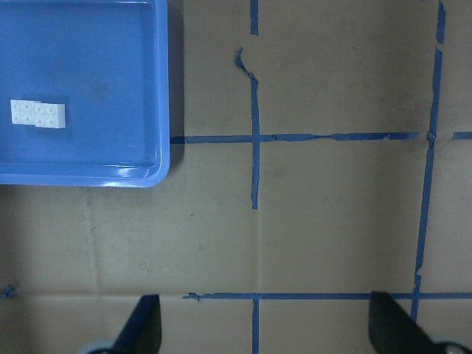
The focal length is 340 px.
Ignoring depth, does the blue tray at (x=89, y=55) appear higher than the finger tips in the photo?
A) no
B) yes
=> B)
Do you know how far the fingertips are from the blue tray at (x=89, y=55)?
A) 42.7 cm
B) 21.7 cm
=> A)
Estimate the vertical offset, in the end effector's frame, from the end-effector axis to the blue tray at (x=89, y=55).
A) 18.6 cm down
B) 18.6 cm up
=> B)
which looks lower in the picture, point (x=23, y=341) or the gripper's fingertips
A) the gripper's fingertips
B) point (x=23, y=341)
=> B)
